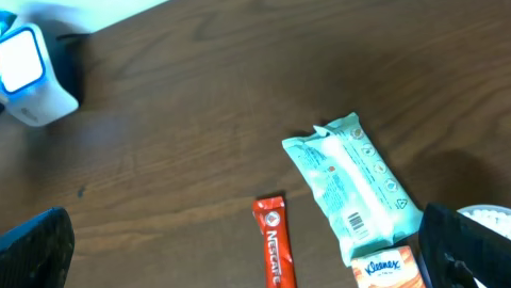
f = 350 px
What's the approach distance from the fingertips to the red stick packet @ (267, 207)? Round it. 9 inches
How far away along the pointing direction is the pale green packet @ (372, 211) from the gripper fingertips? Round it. 7 inches
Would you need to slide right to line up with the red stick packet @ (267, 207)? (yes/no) yes
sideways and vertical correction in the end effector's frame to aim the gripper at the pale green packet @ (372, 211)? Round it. right: 5 inches / down: 6 inches
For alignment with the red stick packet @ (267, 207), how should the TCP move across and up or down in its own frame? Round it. right: 1 inch / down: 7 inches
